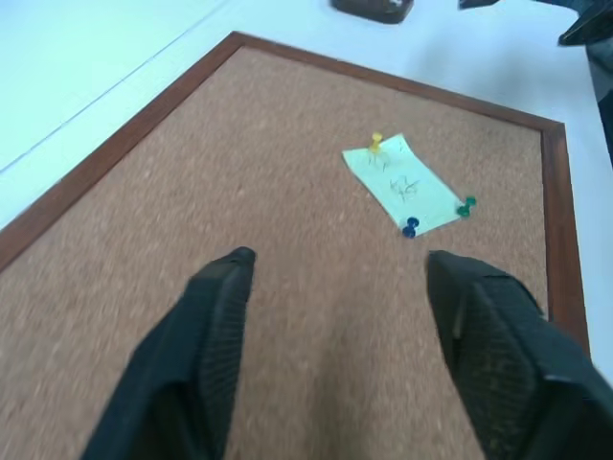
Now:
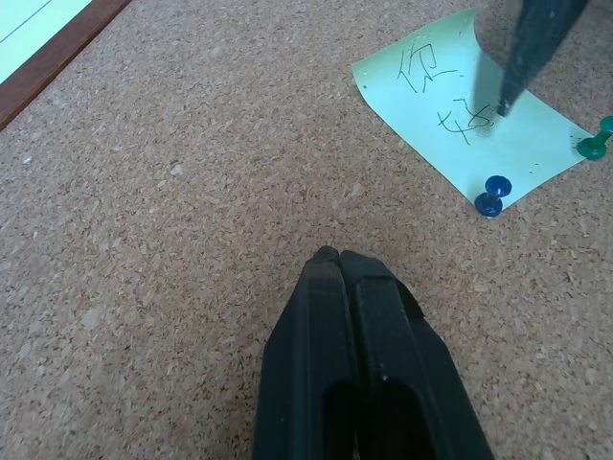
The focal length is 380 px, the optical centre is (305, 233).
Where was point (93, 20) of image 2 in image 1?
[181, 91]
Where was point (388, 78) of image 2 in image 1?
[363, 160]
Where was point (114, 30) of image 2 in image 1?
[195, 99]
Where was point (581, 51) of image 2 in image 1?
[469, 160]
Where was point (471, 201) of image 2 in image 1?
[400, 229]
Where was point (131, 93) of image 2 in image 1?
[210, 143]
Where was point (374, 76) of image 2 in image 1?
[355, 158]
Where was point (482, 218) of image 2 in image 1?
[405, 238]
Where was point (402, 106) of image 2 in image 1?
[370, 175]
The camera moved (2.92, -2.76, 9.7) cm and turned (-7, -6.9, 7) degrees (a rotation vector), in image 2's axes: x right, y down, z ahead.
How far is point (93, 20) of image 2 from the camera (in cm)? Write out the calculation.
Same point in image 1: (181, 91)
Lens distortion: small
Without the rotation = (181, 91) rotated by (7, 6.9, -7) degrees = (206, 56)
Shift in x = 206 - 93 = 113 px
Pixels from centre = 206 - 305 = -99 px
Depth = (focal length * move right - pixels from centre * move ahead) / shift = (380 * 2.92 - (-99) * 9.7) / 113 = (1109.6 - (-960.3)) / 113 = 2069.9 / 113 = 18.3 cm
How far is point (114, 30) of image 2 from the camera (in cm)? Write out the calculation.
Same point in image 1: (195, 99)
Lens distortion: small
Without the rotation = (195, 99) rotated by (7, 6.9, -7) degrees = (220, 62)
Shift in x = 220 - 114 = 106 px
Pixels from centre = 220 - 305 = -85 px
Depth = (focal length * move right - pixels from centre * move ahead) / shift = (380 * 2.92 - (-85) * 9.7) / 106 = (1109.6 - (-824.5)) / 106 = 1934.1 / 106 = 18.2 cm
